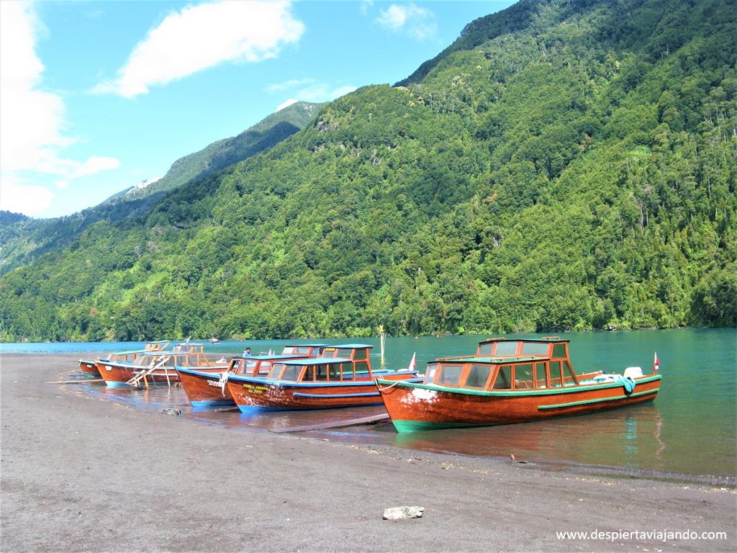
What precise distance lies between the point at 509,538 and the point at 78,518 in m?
8.51

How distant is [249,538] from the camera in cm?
1123

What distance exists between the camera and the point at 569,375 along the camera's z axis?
104ft

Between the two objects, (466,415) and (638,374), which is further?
(638,374)

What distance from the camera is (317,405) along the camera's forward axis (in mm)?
35000

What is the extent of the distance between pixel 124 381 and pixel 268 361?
66.7ft

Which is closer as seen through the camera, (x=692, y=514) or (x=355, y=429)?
(x=692, y=514)

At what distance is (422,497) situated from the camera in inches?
561

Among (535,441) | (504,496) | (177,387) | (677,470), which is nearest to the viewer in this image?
(504,496)

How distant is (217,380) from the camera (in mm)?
38812

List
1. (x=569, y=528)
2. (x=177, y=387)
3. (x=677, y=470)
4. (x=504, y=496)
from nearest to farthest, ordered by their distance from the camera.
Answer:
(x=569, y=528) < (x=504, y=496) < (x=677, y=470) < (x=177, y=387)

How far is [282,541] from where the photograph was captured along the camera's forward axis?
1103 cm

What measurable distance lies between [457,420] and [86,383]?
4296cm

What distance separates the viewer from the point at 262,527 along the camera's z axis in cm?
1184

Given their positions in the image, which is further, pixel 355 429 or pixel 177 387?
pixel 177 387

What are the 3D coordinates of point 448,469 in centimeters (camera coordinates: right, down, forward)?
(236, 571, 1830)

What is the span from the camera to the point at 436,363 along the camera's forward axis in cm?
2812

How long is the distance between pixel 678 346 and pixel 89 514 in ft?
267

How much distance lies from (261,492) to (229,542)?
3.64 metres

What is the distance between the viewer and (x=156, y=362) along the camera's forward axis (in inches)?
2237

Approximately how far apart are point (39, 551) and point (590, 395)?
25.9m

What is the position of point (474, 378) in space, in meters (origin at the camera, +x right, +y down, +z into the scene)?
(4.71, 4.52, 27.38)

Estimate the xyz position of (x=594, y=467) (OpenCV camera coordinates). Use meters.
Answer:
(7.02, 5.94, 19.19)
